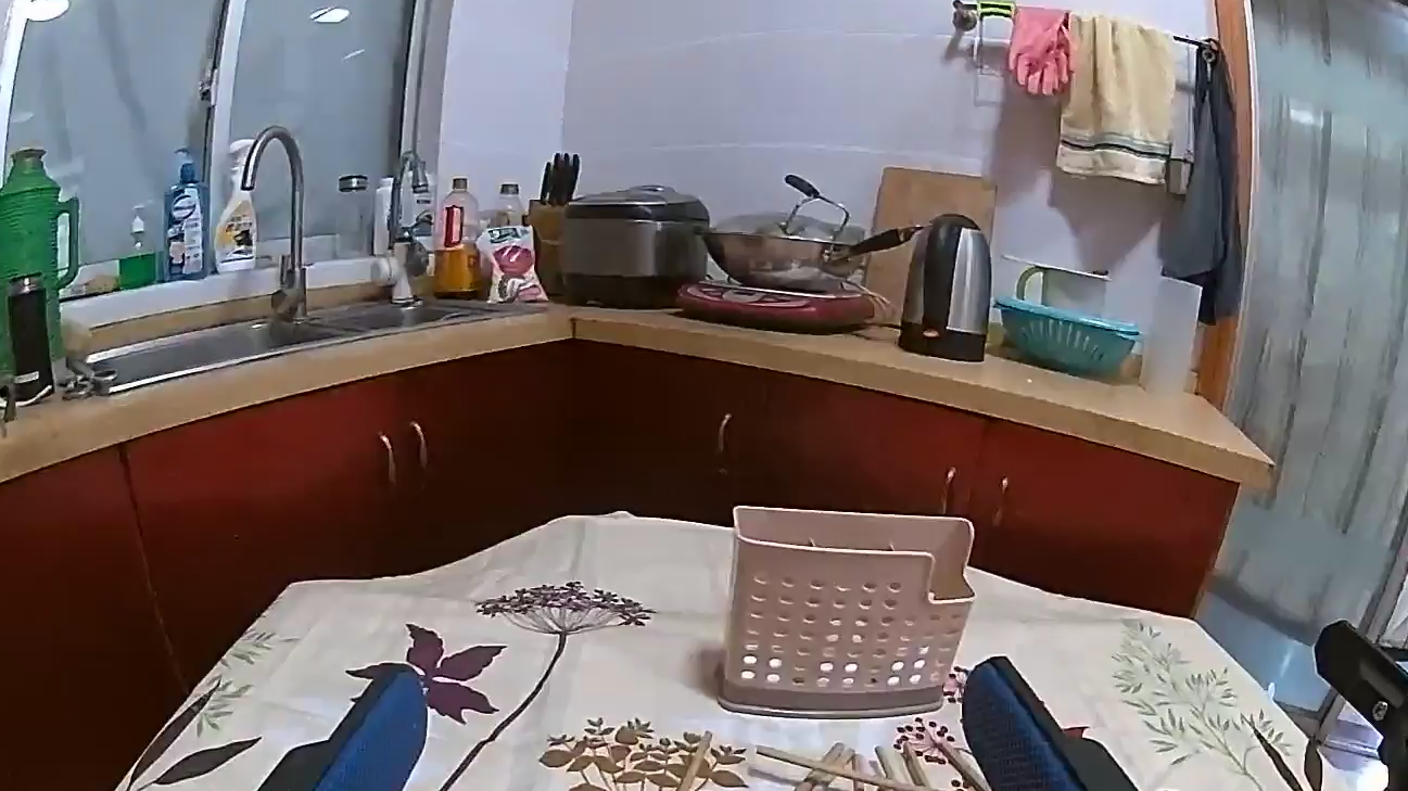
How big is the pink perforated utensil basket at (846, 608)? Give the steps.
True size: about 15.8 cm
Edges: (842, 717), (853, 513)
Size in pixels = sqrt((853 - 842)^2 + (717 - 513)^2) = 204 px
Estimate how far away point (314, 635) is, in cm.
51.9
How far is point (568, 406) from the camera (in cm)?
119.6
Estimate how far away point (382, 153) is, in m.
1.420
